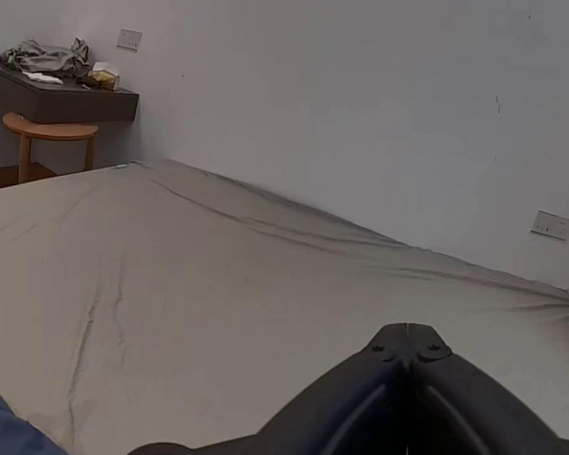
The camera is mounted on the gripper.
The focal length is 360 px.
In terms of distance to the camera, between point x=489, y=302 and point x=232, y=1 the larger belongs to point x=232, y=1.
Measured point to point, point x=353, y=449 and point x=279, y=153 are 1468 mm apart.
The range from the camera to point x=421, y=69 is 1192 mm.
The distance from the camera to point x=217, y=380 is 588 mm.
